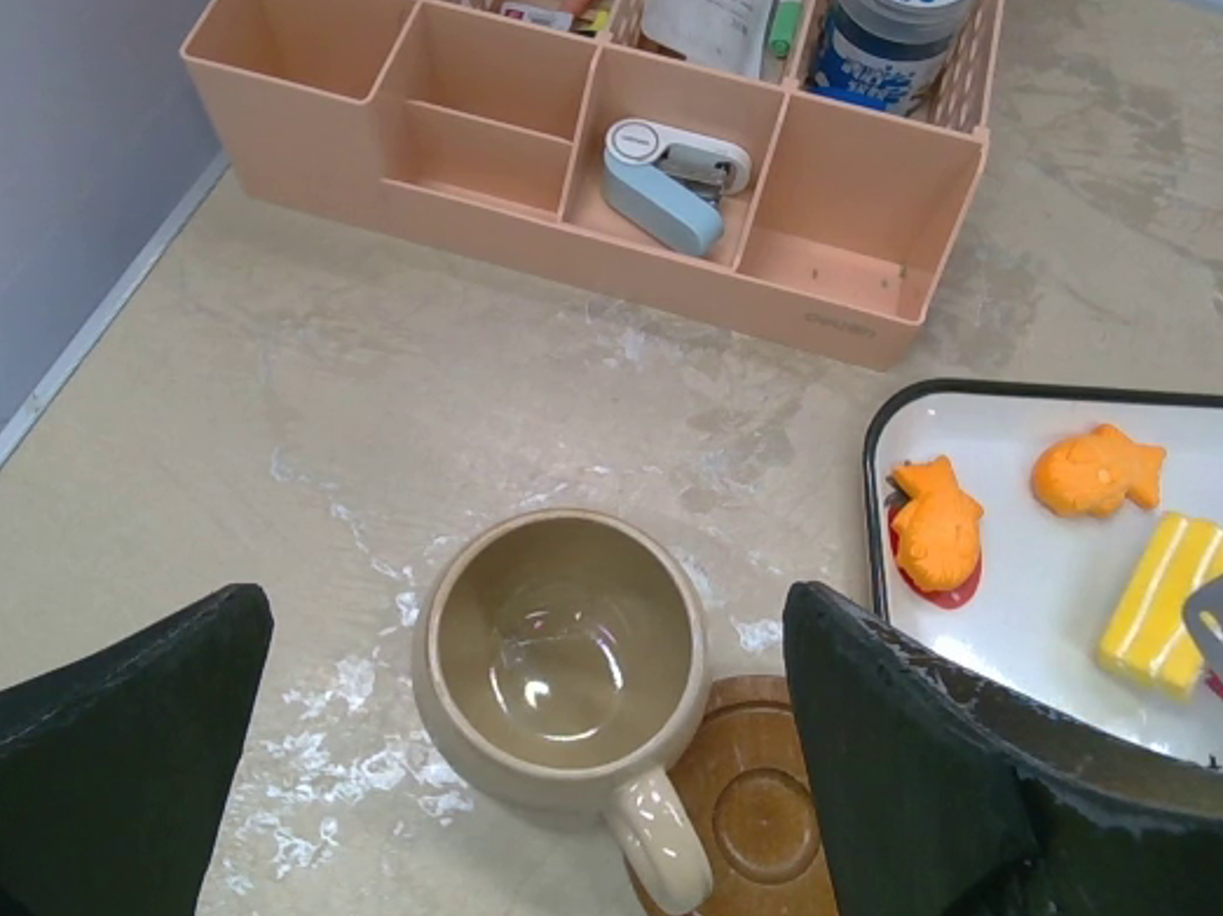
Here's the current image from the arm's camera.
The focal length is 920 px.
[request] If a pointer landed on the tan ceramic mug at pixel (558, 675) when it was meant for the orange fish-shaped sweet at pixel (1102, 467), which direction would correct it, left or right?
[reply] right
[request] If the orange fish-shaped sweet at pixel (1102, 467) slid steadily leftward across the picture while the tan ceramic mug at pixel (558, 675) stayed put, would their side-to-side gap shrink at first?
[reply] yes
